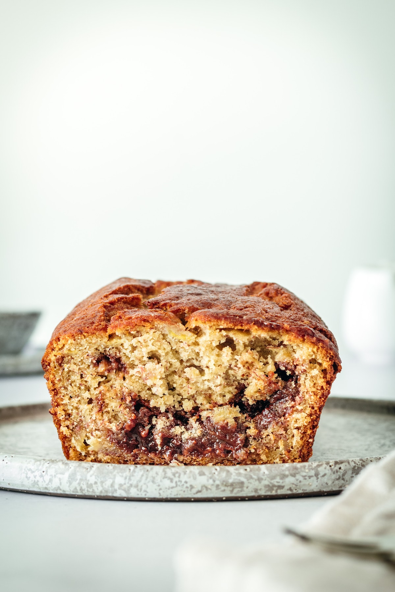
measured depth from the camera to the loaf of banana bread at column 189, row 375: 16.0 inches
